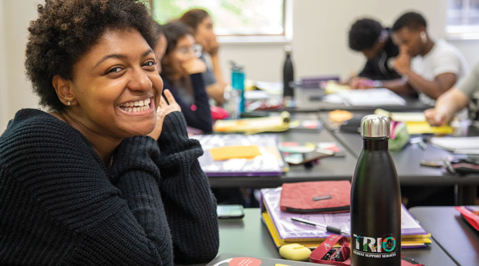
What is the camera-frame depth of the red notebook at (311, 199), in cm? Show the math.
Edge pixels: (279, 198), (350, 196)
Physical size across the view ~ 16.9 cm
Apparent size = sqrt((350 - 279)**2 + (198 - 196)**2) = 71 px
Focal length ~ 500 px
Distance = focal length * physical size / apparent size = 500 * 16.9 / 71 = 119.0 cm
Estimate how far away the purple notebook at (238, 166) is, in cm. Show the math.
Edge pixels: (199, 161), (283, 160)
Physical size across the view ~ 28.0 cm
Apparent size = sqrt((283 - 199)**2 + (161 - 160)**2) = 84 px
Distance = focal length * physical size / apparent size = 500 * 28.0 / 84 = 166.7 cm
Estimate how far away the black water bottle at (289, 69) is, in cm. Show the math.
Edge pixels: (288, 46), (288, 97)
Physical size across the view ~ 33.9 cm
Apparent size = 97 - 46 = 51 px
Distance = focal length * physical size / apparent size = 500 * 33.9 / 51 = 332.4 cm
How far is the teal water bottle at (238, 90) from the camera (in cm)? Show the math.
Edge pixels: (238, 64), (237, 118)
Physical size across the view ~ 29.2 cm
Apparent size = sqrt((238 - 237)**2 + (118 - 64)**2) = 54 px
Distance = focal length * physical size / apparent size = 500 * 29.2 / 54 = 270.4 cm
